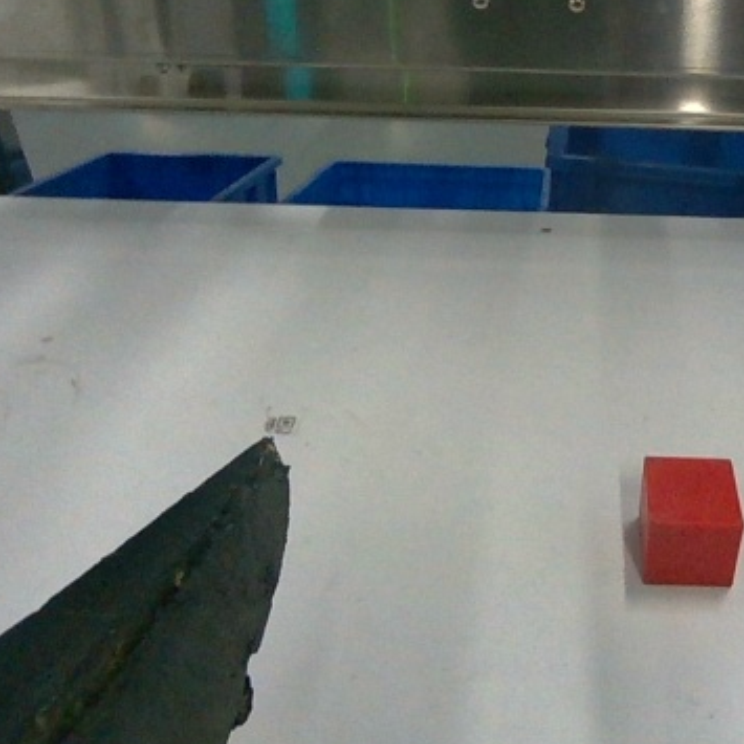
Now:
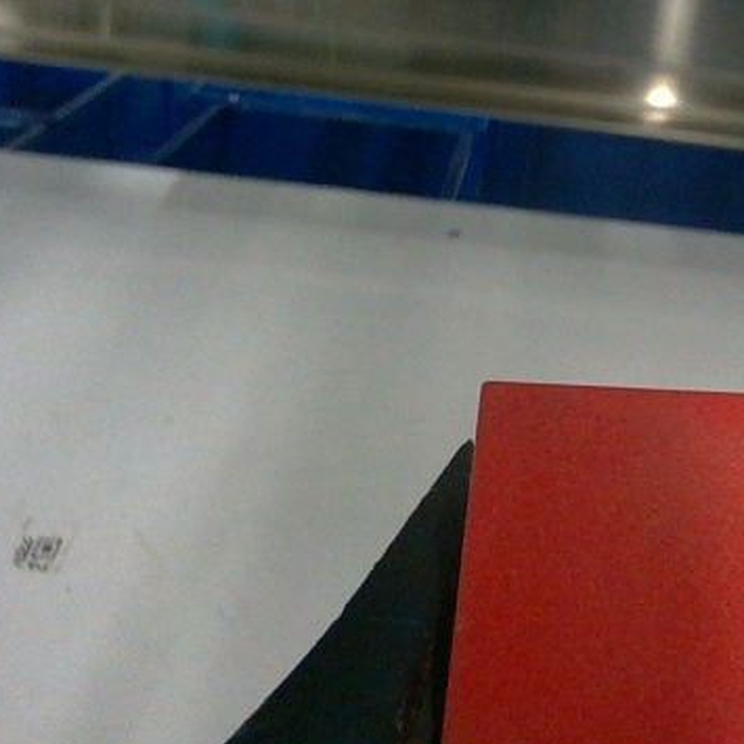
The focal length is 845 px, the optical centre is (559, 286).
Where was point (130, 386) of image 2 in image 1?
[322, 332]
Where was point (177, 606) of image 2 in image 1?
[385, 449]
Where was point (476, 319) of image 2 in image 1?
[573, 280]
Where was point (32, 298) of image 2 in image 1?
[238, 285]
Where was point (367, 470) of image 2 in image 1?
[507, 371]
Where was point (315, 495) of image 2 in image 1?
[471, 386]
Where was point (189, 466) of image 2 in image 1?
[376, 374]
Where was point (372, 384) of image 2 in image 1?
[500, 322]
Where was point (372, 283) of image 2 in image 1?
[488, 263]
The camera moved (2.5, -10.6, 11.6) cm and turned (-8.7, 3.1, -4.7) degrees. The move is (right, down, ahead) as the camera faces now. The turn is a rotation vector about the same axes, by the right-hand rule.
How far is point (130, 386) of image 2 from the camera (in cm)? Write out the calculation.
Same point in image 1: (322, 332)
Lens distortion: small
With the camera's turn undone = (322, 332) rotated by (8.7, -3.1, 4.7) degrees = (273, 181)
Parallax in y = 181 - 386 = -205 px
Pixels from centre = 181 - 286 = -105 px
Depth = (focal length * move down - pixels from centre * move ahead) / parallax = (845 * (-10.6) - (-105) * 11.6) / (-205) = (-8957 - (-1218)) / (-205) = -7739 / (-205) = 37.8 cm
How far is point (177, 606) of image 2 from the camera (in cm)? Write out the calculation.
Same point in image 1: (385, 449)
Lens distortion: small
With the camera's turn undone = (385, 449) rotated by (8.7, -3.1, 4.7) degrees = (332, 304)
Parallax in y = 304 - 606 = -302 px
Pixels from centre = 304 - 286 = 18 px
Depth = (focal length * move down - pixels from centre * move ahead) / parallax = (845 * (-10.6) - 18 * 11.6) / (-302) = (-8957 - 208.8) / (-302) = -9165.8 / (-302) = 30.4 cm
